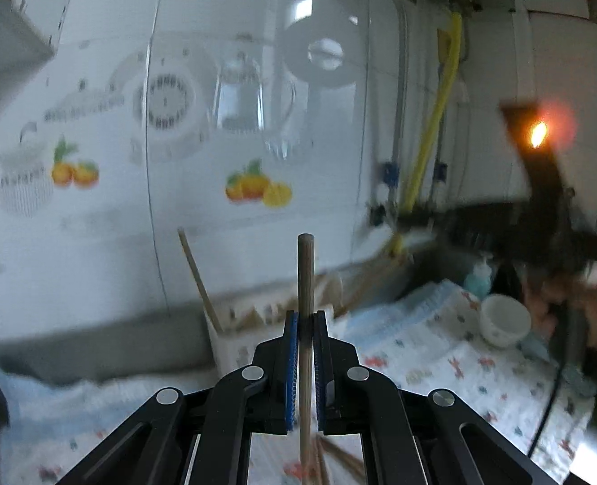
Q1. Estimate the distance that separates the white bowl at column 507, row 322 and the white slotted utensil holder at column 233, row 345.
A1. ~546 mm.

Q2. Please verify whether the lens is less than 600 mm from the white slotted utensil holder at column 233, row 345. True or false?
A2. True.

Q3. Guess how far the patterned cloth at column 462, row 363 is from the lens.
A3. ~398 mm.

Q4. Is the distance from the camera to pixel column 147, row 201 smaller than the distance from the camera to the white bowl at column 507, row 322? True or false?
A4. True.

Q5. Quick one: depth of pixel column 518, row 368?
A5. ~362 mm.

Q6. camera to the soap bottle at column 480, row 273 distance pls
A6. ~515 mm.

